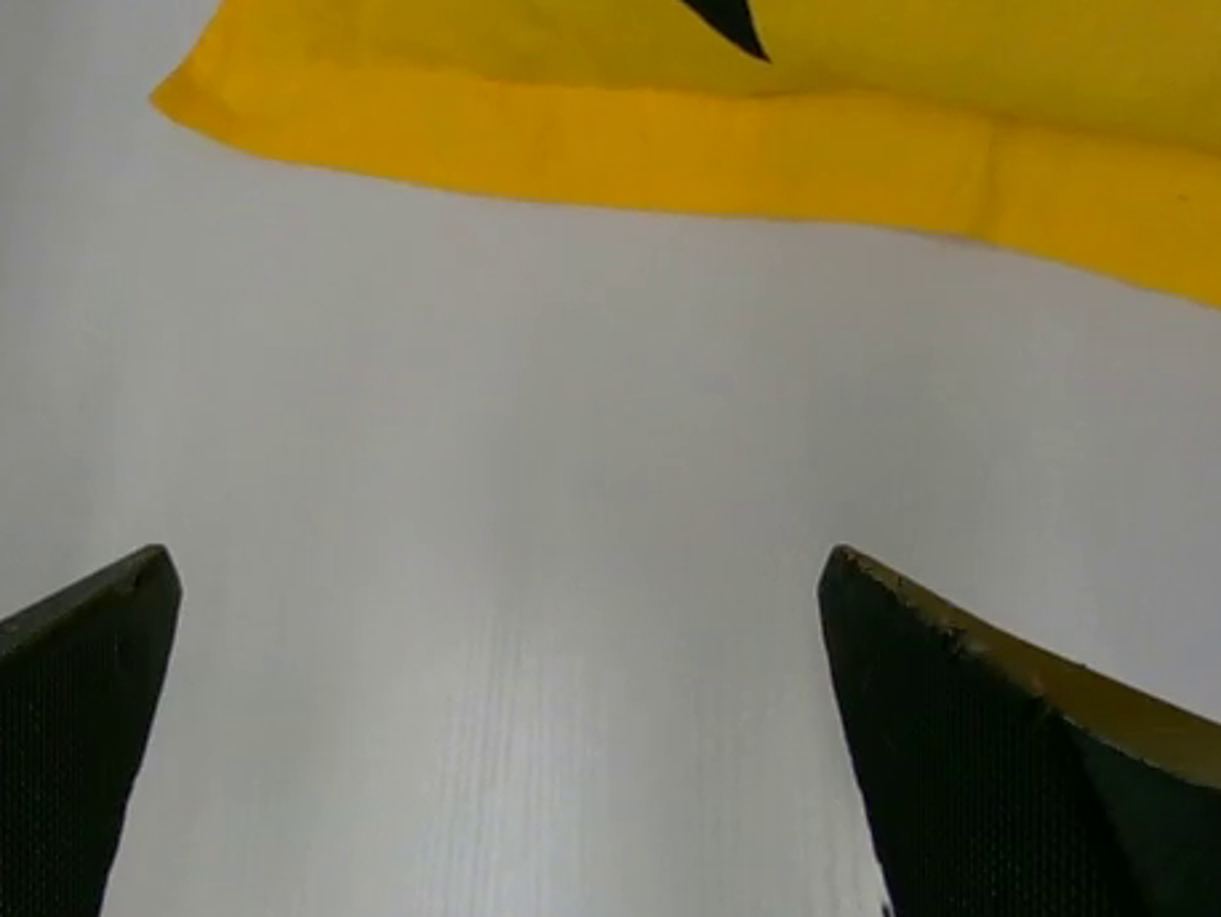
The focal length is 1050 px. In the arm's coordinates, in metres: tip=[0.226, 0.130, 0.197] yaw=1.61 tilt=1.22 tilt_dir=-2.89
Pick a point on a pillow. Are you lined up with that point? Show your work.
Pillow: pixel (1049, 17)
Where the gripper would land if it went straight down: (818, 656)
Offset right in the image ≈ 0.084 m
Offset up in the image ≈ 0.148 m
Image right, in the arm's axes = (cos(yaw), sin(yaw)) = (cos(1.61), sin(1.61)) = (-0.039, 0.999)
Image up, in the arm's axes = (-sin(yaw), cos(yaw)) = (-0.999, -0.039)
Move = offset right × image right + offset up × image up = 0.084 × (-0.039, 0.999) + 0.148 × (-0.999, -0.039) = (-0.151, 0.078) m
New position = tip + move = (0.226, 0.130) + (-0.151, 0.078) = (0.075, 0.208) m
Distance to move = √((-0.151)² + 0.078²) = 0.170 m
Lined up (within 0.02 m)? 0.170 ≥ 0.02, so no
